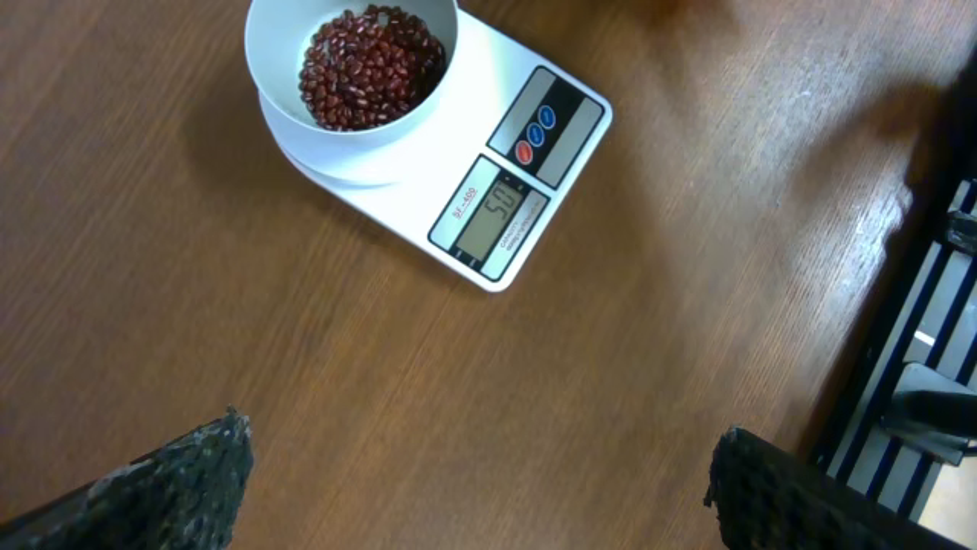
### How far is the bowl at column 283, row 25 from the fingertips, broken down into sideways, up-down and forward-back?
12.4 cm left; 7.7 cm up; 26.0 cm forward.

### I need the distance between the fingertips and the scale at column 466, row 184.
24.9 cm.

